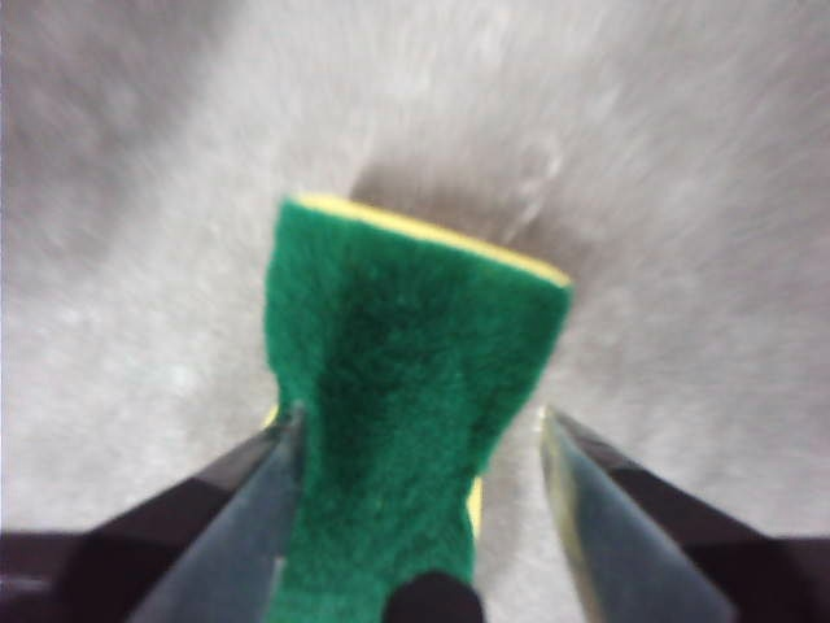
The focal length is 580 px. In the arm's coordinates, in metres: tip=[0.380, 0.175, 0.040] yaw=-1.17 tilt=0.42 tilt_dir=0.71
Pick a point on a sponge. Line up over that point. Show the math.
Sponge: at (410, 330)
Where the gripper would land: (424, 422)
Error right in the picture ≈ -0.004 m
Error up in the picture ≈ 0.021 m
Picture right, in the arm's axes = (cos(yaw), sin(yaw)) = (cos(-1.17), sin(-1.17)) = (0.390, -0.921)
Picture up, in the arm's axes = (-sin(yaw), cos(yaw)) = (0.921, 0.390)
Move = error right · picture right + error up · picture up = -0.004 · (0.390, -0.921) + 0.021 · (0.921, 0.390) = (0.018, 0.012) m
Target = tip + move = (0.380, 0.175) + (0.018, 0.012) = (0.398, 0.187) m
Distance to move = √(0.018² + 0.012²) = 0.022 m
Lined up before the move (within 0.02 m)? 0.022 ≥ 0.02, so no
